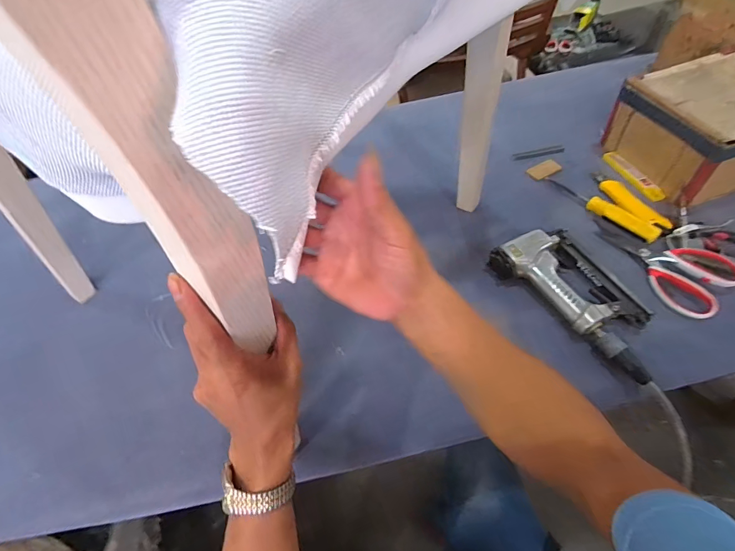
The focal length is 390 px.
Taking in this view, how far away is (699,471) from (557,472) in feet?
3.771

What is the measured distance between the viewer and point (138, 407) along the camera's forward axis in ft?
1.803

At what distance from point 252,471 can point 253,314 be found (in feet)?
0.438

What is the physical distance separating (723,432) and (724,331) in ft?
2.708

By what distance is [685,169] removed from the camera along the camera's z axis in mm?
633

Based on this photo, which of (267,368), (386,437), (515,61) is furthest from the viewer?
(515,61)

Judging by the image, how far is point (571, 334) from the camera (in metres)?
0.542

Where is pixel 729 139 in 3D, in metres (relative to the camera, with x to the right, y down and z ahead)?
(0.516, -0.194, 0.552)

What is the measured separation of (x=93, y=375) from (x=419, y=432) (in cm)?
47.7

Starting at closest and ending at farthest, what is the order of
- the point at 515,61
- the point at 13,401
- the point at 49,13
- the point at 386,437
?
1. the point at 49,13
2. the point at 386,437
3. the point at 13,401
4. the point at 515,61

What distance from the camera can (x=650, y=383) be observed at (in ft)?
1.580

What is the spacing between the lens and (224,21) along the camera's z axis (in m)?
0.158

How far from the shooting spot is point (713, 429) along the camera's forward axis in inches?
43.61

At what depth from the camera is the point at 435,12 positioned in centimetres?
31.3

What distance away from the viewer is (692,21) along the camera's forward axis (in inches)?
30.10

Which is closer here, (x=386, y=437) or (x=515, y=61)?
(x=386, y=437)

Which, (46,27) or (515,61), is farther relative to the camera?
(515,61)

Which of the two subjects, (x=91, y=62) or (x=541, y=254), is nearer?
(x=91, y=62)

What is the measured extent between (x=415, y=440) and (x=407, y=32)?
0.440 m

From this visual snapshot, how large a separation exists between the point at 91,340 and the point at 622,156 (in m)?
0.982

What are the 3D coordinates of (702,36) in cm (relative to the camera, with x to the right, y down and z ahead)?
(65.2, -46.5, 75.5)

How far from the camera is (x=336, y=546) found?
1.030 metres

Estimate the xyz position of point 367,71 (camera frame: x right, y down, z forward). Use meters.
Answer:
(0.000, -0.143, 0.271)
